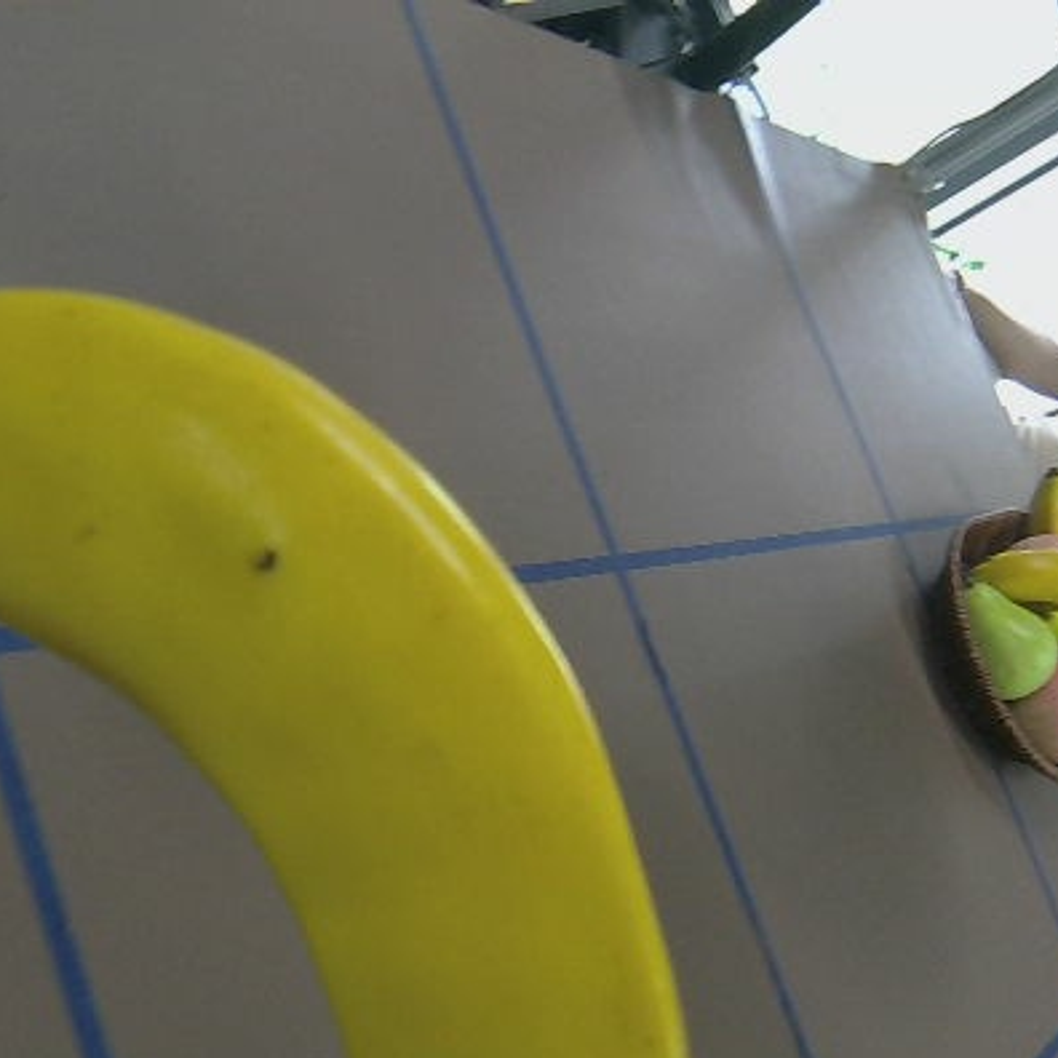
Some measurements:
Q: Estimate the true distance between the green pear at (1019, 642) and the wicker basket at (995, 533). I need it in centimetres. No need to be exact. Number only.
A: 16
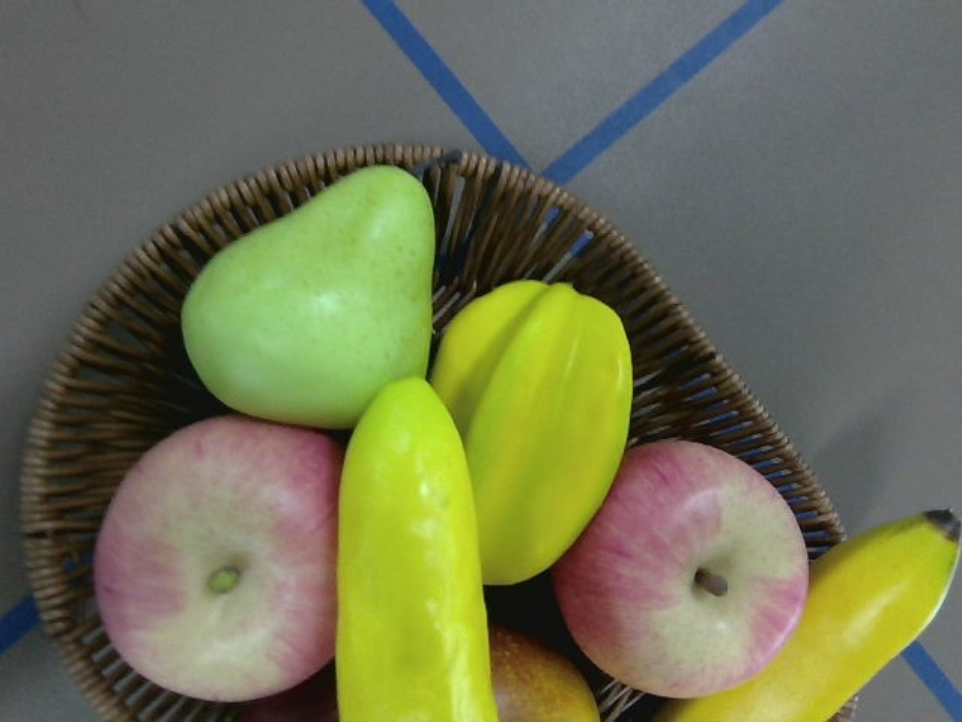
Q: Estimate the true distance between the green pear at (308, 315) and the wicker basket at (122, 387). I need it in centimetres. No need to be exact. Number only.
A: 8
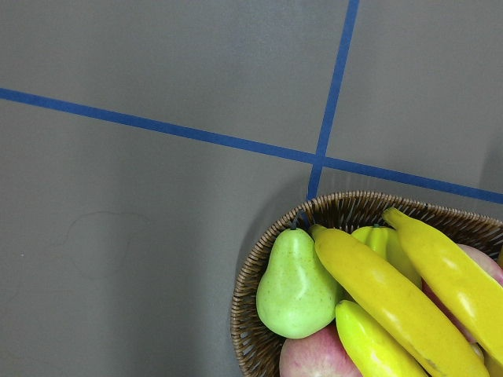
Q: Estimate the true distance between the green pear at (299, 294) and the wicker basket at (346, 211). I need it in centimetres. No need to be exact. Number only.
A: 9
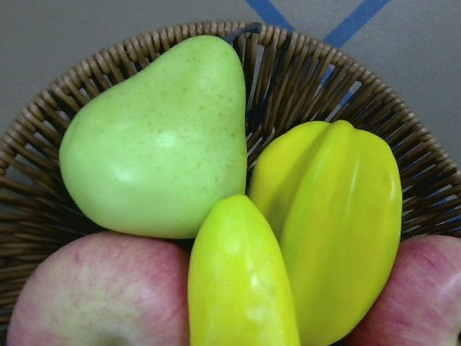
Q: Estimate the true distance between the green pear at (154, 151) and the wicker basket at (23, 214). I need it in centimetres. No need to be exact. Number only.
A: 9
